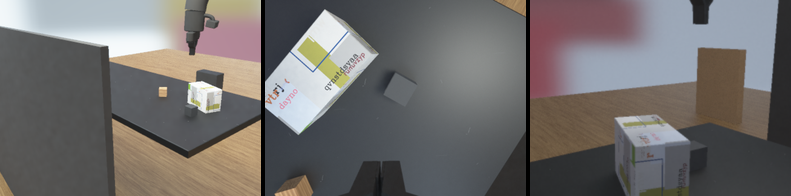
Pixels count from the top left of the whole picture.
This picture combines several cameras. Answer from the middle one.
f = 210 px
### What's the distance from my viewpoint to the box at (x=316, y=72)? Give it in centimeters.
25.1 cm

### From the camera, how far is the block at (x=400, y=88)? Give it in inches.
12.2 in

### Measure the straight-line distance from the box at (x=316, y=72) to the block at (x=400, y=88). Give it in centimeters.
11.8 cm

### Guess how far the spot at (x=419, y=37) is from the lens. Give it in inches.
13.0 in

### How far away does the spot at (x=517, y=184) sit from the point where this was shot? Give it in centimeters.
69.5 cm

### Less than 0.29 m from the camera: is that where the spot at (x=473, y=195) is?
no

